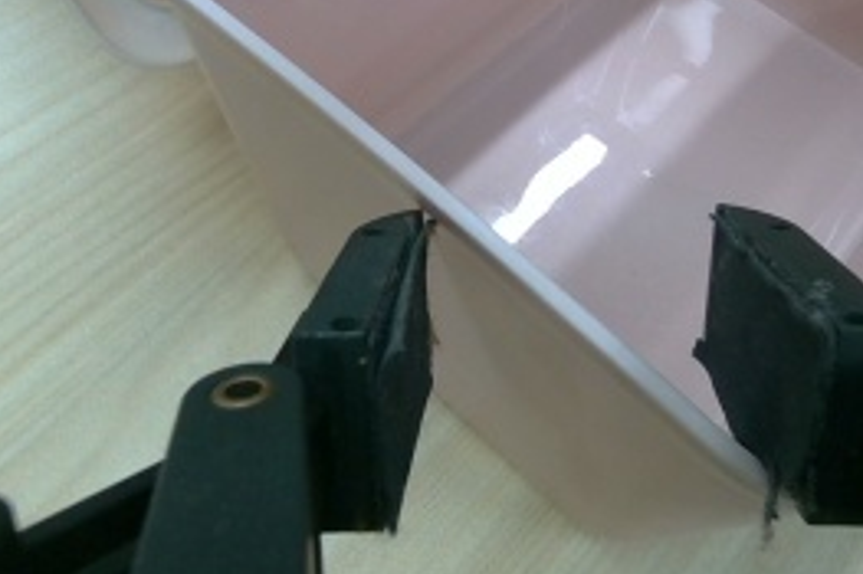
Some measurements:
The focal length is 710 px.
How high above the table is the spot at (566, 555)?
0.000 m
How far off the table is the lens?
0.211 m
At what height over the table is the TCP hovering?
0.111 m
